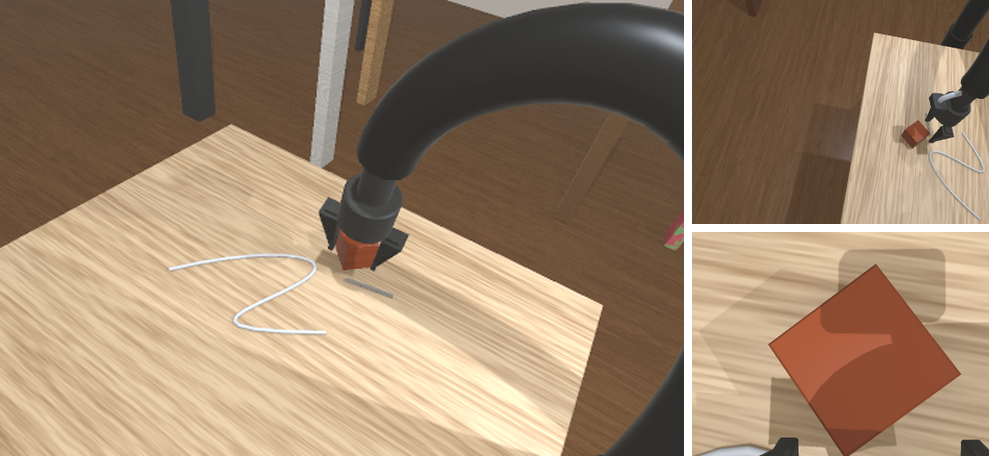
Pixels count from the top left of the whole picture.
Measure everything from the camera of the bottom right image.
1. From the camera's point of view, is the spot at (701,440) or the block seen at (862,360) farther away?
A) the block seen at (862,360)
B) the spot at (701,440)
B) the spot at (701,440)
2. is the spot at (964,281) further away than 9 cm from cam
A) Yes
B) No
A) Yes
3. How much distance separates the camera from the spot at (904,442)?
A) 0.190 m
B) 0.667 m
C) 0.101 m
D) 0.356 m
A) 0.190 m
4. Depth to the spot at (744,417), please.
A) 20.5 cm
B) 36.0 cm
A) 20.5 cm
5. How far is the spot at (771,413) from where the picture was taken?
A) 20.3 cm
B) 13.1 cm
A) 20.3 cm
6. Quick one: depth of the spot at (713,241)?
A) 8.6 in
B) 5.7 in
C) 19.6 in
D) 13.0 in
A) 8.6 in
